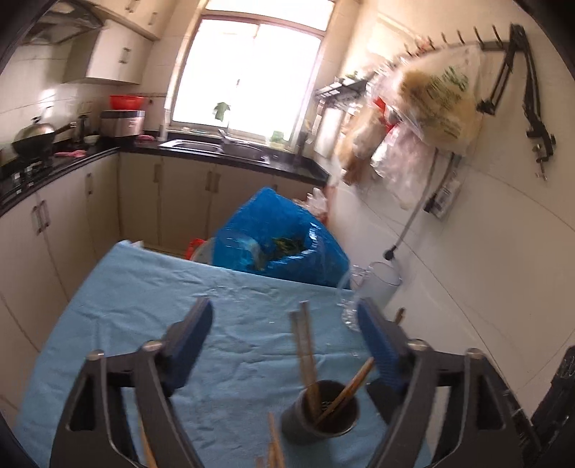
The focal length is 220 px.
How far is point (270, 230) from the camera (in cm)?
78.4
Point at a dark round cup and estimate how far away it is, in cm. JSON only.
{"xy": [298, 428], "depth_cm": 19.8}
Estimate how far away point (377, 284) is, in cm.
41.1
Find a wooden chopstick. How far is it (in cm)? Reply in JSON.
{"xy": [270, 418], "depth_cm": 25.0}
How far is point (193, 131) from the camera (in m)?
1.633
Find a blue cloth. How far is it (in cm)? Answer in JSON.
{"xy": [244, 374], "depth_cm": 31.0}
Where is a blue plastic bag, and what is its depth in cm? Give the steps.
Position in the image: (270, 216)
Edges: (226, 224), (339, 246)
Size in the image = √((339 − 226)² + (246 − 224)²) = 115 px
Physical size ≈ 39.9 cm
Distance = focal length × physical size / size in the image = 220 × 39.9 / 115 = 76.3 cm
